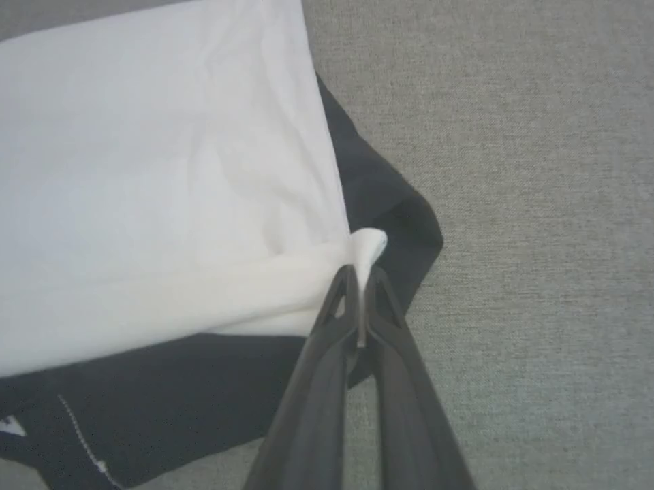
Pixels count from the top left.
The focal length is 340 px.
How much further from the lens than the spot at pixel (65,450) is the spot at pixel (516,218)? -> The extra depth of the spot at pixel (516,218) over the spot at pixel (65,450) is 2.6 cm.
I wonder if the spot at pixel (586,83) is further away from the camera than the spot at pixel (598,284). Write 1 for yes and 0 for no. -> 1
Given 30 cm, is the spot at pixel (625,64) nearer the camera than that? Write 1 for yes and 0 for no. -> 1
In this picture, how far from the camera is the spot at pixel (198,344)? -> The range from the camera to the spot at pixel (198,344) is 13.4 cm.
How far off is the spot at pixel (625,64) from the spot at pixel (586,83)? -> Going straight from the spot at pixel (586,83) to the spot at pixel (625,64) covers 2.6 cm.
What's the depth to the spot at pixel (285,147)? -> The spot at pixel (285,147) has a depth from the camera of 14.5 cm.
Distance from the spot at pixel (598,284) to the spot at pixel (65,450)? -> Taking depth into account, the spot at pixel (65,450) and the spot at pixel (598,284) are 22.3 cm apart.
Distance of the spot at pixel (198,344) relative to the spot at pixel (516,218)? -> The estimated distance from the spot at pixel (198,344) to the spot at pixel (516,218) is 14.7 cm.
